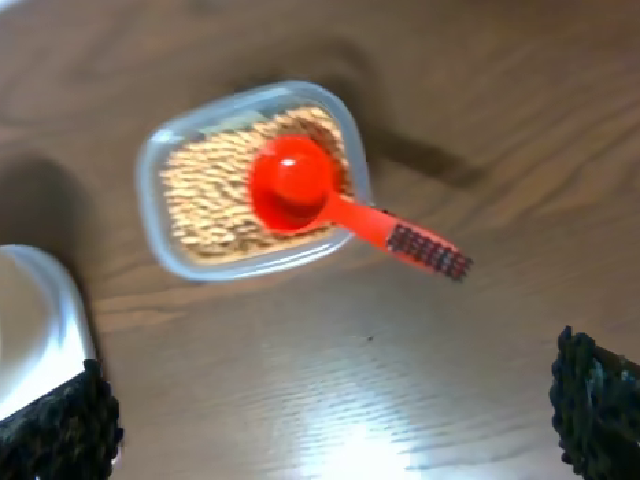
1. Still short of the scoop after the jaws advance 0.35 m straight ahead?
No
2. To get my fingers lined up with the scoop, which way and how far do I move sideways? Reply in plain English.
My estimate is 0.016 m to the left.
